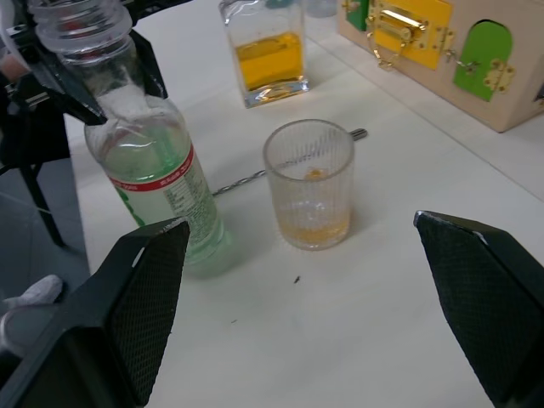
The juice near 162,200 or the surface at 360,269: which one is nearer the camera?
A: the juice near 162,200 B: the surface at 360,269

A

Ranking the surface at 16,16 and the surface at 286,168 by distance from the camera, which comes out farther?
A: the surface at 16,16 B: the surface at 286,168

B

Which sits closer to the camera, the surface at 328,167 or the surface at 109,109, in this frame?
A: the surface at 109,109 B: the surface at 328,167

A

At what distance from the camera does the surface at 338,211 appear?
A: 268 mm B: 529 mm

A

